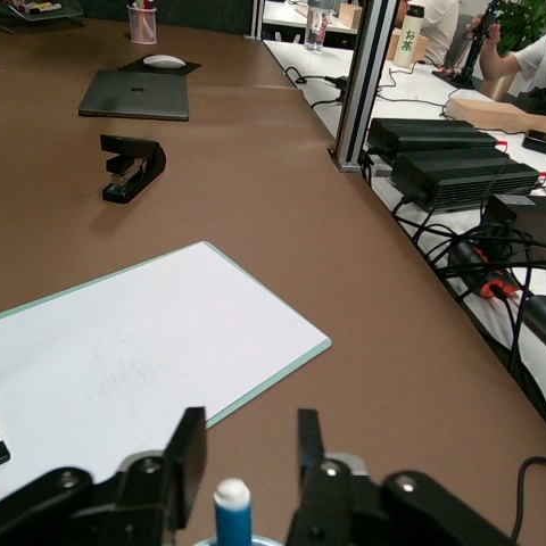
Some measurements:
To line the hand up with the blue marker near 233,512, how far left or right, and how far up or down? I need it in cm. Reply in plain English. Move the gripper 1 cm to the left and 4 cm down.
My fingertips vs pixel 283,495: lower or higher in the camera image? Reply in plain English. The fingertips are higher in the camera image.
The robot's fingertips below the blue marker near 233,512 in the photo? No.
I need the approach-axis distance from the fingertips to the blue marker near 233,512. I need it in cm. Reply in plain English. It's 1 cm.
